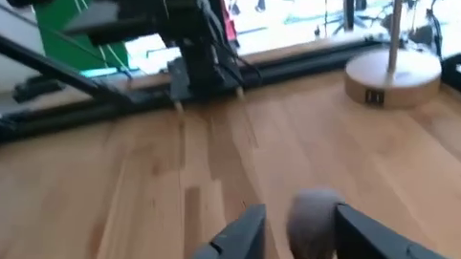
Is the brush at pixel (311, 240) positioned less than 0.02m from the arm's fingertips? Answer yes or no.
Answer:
Yes.
